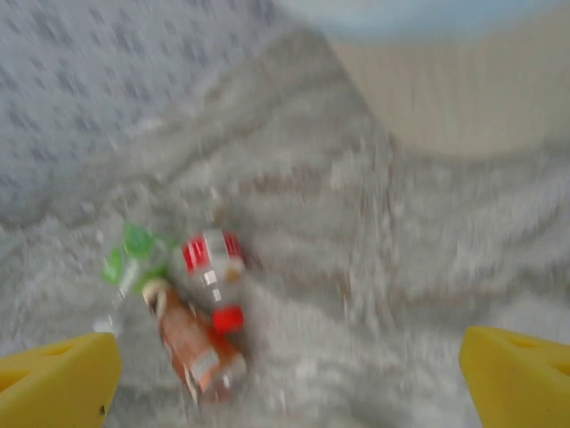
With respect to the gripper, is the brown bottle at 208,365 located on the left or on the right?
Left
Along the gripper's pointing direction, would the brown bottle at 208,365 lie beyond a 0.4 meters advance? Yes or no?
No
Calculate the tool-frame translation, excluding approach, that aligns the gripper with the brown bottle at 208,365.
0.071 meters to the left, 0.186 meters down
